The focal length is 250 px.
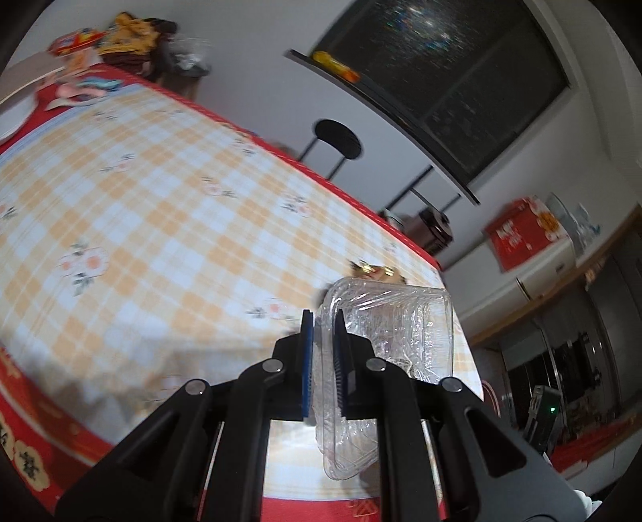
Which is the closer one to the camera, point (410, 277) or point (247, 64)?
point (410, 277)

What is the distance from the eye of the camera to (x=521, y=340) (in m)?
2.37

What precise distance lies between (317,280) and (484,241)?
1907 millimetres

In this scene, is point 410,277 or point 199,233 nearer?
point 199,233

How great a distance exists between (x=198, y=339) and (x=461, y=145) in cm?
181.9

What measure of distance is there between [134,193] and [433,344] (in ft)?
1.30

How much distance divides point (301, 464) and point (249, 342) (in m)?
0.16

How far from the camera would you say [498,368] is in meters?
2.42

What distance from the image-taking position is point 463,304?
161.9 centimetres

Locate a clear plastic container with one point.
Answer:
(384, 341)

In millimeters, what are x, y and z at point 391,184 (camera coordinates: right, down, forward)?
(444, -464, 1490)

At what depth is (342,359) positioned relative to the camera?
86mm

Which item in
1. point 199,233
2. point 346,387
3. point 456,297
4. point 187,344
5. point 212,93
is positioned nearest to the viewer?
point 346,387

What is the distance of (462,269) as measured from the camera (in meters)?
1.76

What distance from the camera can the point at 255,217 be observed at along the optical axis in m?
0.39

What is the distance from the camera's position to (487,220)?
1662 millimetres

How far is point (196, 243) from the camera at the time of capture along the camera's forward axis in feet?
0.97

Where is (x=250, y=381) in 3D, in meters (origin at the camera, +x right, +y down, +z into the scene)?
(-0.022, 0.038, 0.068)
